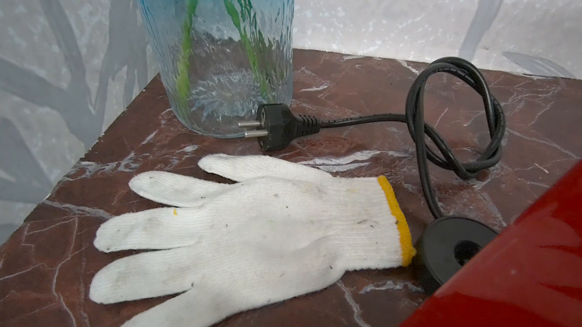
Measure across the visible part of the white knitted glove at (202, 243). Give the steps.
Actual size ≈ 21.0 cm
Opposite edges: (92, 282), (386, 180)
Apparent size = √((386 - 92)² + (282 - 180)²) = 311 px
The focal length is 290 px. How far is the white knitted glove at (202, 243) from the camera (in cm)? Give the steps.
Depth = focal length × actual size / apparent size = 290 × 21.0 / 311 = 19.6 cm
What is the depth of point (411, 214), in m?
0.22
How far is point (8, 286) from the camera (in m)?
0.18
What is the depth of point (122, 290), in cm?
17.5
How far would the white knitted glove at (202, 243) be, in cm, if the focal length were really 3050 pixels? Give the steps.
Depth = focal length × actual size / apparent size = 3050 × 21.0 / 311 = 205.9 cm
